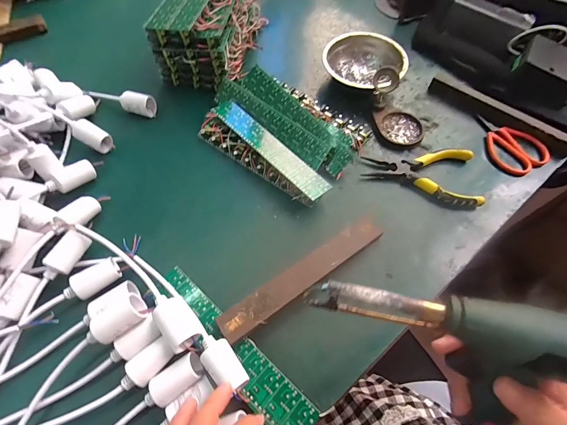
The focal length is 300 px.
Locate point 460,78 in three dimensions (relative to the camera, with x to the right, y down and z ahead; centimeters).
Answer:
(28.3, -21.5, 48.0)

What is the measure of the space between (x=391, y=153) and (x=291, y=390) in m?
0.324

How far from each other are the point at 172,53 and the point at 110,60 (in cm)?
17.0

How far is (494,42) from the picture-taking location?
463 mm

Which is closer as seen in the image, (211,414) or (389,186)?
(211,414)

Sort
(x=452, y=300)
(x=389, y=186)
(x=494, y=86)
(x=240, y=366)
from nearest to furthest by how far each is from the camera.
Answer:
(x=452, y=300)
(x=240, y=366)
(x=389, y=186)
(x=494, y=86)

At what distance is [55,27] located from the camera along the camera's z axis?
0.552 metres

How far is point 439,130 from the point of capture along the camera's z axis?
0.438 m

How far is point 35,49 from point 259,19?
0.395 meters

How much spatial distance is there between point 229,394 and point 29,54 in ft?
2.085

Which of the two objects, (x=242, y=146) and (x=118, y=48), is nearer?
(x=242, y=146)

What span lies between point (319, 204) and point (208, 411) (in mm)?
253

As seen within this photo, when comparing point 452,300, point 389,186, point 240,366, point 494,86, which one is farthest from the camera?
point 494,86

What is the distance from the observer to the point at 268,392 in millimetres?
276

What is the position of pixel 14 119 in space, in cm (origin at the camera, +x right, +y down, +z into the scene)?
(-33.2, -11.5, 37.0)

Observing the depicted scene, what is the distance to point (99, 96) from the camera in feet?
1.459

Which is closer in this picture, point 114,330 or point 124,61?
point 114,330

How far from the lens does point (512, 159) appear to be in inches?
16.17

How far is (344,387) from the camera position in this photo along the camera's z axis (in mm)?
295

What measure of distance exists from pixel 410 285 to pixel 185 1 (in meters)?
0.476

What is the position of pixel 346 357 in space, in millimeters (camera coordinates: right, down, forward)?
(65, 150, 311)

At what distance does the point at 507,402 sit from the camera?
0.209 m

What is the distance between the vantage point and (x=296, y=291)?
1.031 ft
